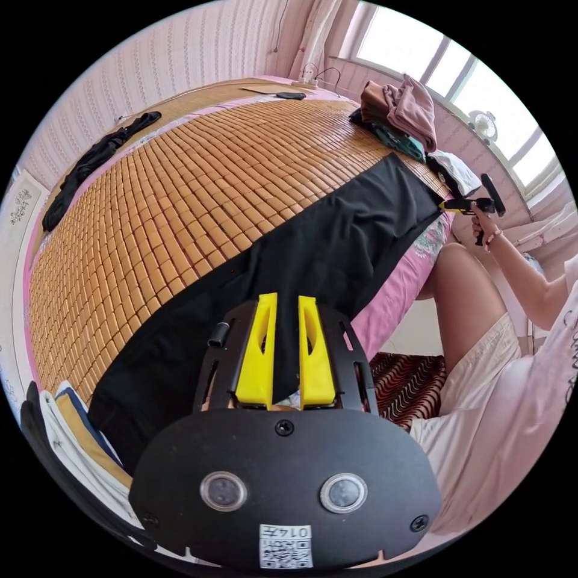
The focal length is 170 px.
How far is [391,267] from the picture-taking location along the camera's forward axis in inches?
11.60

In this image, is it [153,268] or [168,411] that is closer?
[168,411]

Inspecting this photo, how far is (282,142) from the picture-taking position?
0.367 meters

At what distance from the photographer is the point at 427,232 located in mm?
352

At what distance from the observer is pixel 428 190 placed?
0.415 metres

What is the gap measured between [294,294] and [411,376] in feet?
1.375

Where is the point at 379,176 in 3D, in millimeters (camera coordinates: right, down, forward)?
(249, -337, 373)

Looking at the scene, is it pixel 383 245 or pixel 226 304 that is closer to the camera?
pixel 226 304

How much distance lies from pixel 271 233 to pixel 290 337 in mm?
173

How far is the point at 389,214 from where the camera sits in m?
0.331

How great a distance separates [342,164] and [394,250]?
0.280 metres

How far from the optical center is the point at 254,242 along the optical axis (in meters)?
0.267

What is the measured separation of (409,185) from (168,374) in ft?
2.455

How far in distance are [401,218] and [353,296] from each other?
257mm

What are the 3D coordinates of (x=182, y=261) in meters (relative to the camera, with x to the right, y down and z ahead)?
(-0.181, -0.056, 0.243)

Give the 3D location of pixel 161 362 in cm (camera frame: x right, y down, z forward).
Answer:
(-19.4, 10.0, 19.6)

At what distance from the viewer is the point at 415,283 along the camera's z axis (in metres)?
0.311

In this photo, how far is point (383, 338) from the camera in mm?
285

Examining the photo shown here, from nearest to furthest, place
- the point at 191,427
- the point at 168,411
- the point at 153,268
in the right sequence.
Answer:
the point at 191,427, the point at 168,411, the point at 153,268

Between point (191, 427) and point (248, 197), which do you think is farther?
point (248, 197)

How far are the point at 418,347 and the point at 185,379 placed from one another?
56.95 inches

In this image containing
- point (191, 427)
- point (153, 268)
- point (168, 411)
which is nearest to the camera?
point (191, 427)

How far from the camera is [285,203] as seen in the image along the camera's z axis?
0.304m
